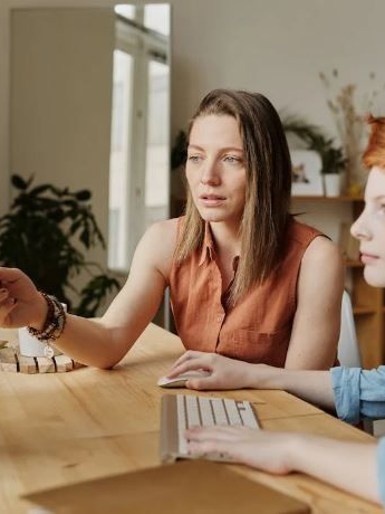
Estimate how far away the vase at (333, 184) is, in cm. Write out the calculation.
Edge pixels: (333, 173), (333, 198)
Real size ≈ 13.3 cm
Apparent size = 198 - 173 = 25 px
Focal length ≈ 820 px
Depth = focal length · real size / apparent size = 820 · 13.3 / 25 = 436.2 cm
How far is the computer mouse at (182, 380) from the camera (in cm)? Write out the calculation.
Edge pixels: (157, 385), (208, 374)
Real size ≈ 9.2 cm
Apparent size = √((208 - 157)² + (385 - 374)²) = 52 px
Depth = focal length · real size / apparent size = 820 · 9.2 / 52 = 145.1 cm
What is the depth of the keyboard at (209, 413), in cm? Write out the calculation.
Edge pixels: (160, 427), (260, 427)
Real size ≈ 15.0 cm
Apparent size = 260 - 160 = 100 px
Depth = focal length · real size / apparent size = 820 · 15.0 / 100 = 123.0 cm
